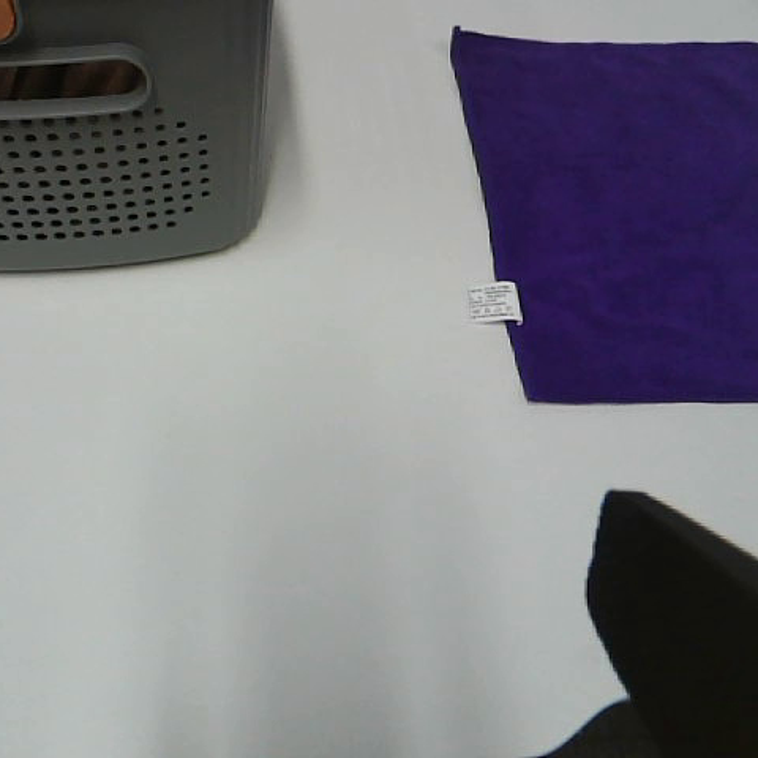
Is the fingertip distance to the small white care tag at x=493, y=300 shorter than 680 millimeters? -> Yes.
